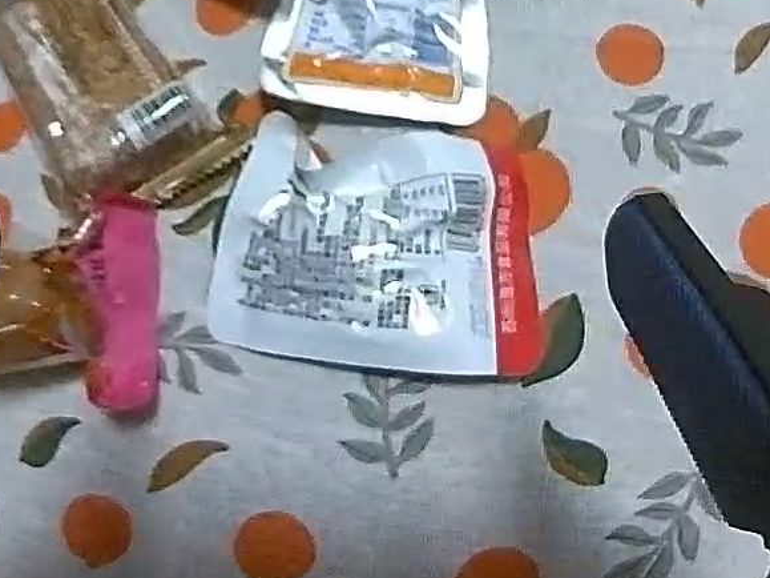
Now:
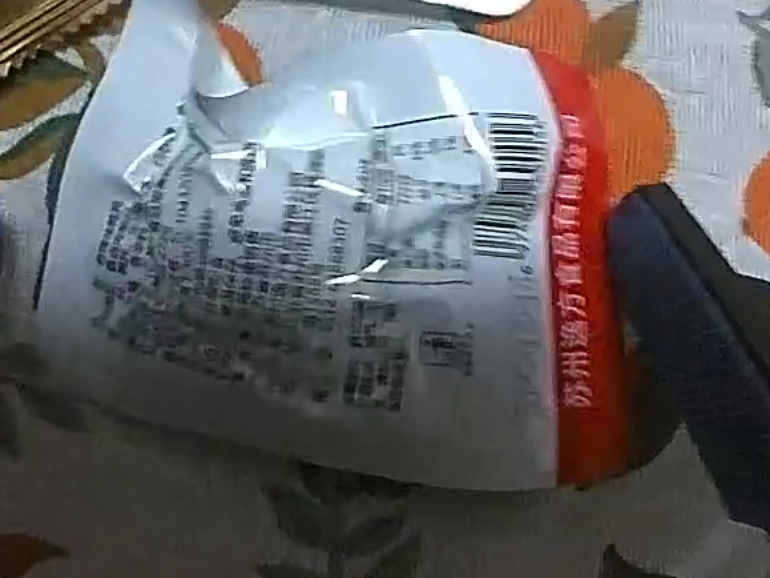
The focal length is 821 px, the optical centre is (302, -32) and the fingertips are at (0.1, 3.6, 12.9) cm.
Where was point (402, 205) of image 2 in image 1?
[405, 221]
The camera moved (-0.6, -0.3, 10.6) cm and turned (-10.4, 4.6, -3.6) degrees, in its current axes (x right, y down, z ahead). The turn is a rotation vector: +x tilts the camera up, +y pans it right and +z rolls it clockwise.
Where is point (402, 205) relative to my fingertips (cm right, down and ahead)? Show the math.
Same point in image 1: (405, 221)
Lens distortion: too large to triangulate
Depth by eye ≈ 10.5 cm
Right of the camera = (x - centre x) * depth / focal length = (402 - 302) * 10.5 / 821 = 1.3 cm
Down from the camera = (y - centre y) * depth / focal length = (205 - (-32)) * 10.5 / 821 = 3.0 cm
From the fingertips = (right, down, depth) - fingertips = (1.3, 3.0, 10.5) - (0.1, 3.6, 12.9) = (1.2, -0.6, -2.4) cm
Between the fingers? maybe
